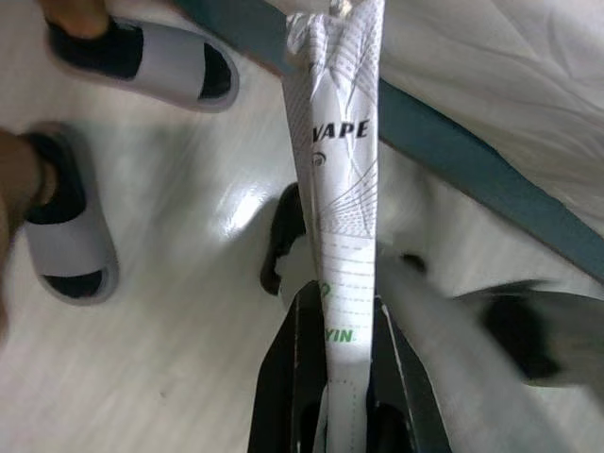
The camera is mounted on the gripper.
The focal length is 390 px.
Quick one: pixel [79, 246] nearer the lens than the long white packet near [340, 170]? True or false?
False.

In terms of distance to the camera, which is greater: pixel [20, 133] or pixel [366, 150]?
Pixel [20, 133].

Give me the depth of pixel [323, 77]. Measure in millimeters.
69 mm.

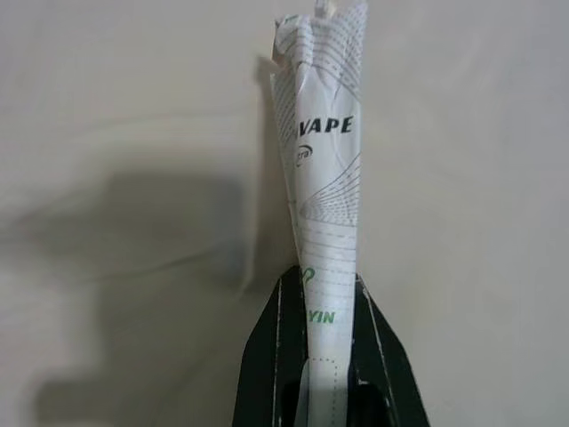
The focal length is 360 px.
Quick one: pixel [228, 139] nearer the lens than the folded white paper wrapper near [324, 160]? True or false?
False.

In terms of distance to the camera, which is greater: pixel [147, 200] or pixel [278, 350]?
Pixel [147, 200].

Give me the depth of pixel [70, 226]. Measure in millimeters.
91 mm.

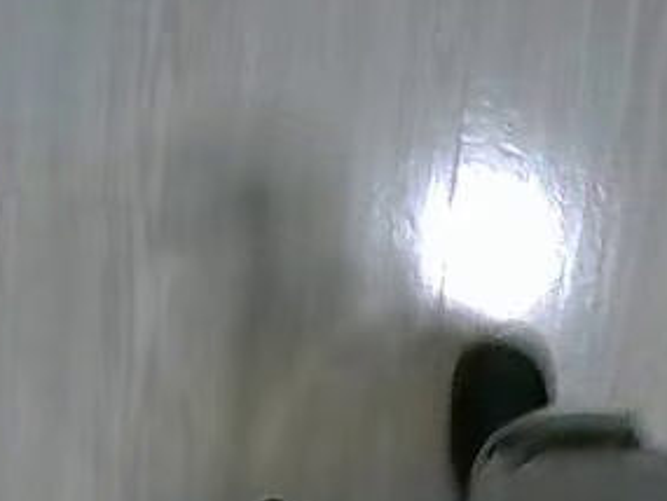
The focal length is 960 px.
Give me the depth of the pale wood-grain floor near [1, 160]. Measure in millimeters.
657 mm.

